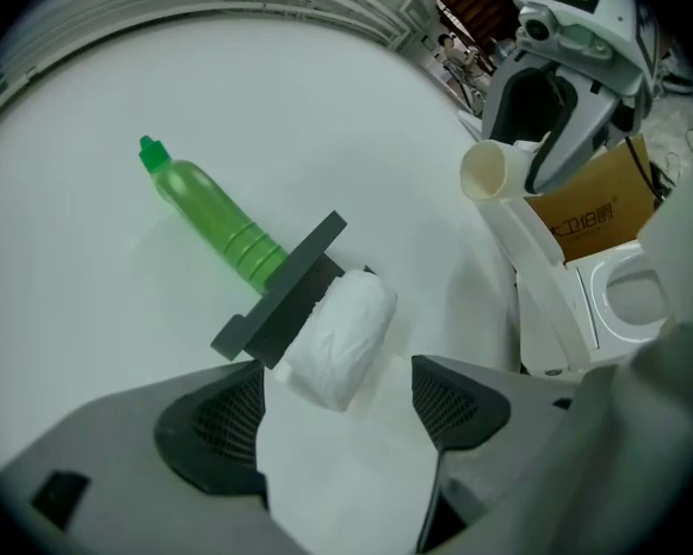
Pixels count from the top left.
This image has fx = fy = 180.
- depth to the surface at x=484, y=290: 49.0 cm
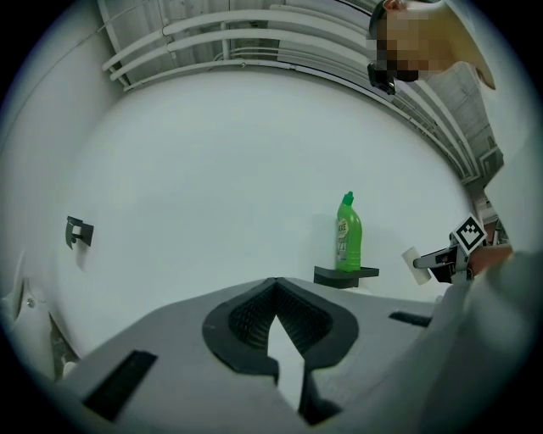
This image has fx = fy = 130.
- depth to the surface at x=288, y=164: 44.9 cm
